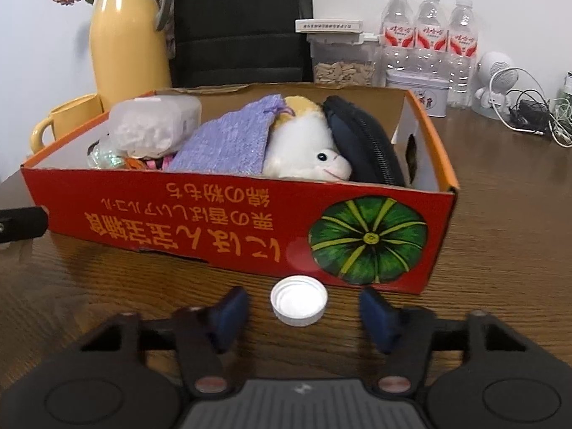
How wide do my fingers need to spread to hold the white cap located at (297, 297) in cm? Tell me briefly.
Probably around 3.0 centimetres.

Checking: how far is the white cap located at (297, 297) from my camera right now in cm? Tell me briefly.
The camera is 16.2 centimetres from the white cap located at (297, 297).

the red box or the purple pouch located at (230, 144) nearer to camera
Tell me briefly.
The red box sits closer.

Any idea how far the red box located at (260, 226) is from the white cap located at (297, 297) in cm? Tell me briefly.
About 4.3 centimetres.

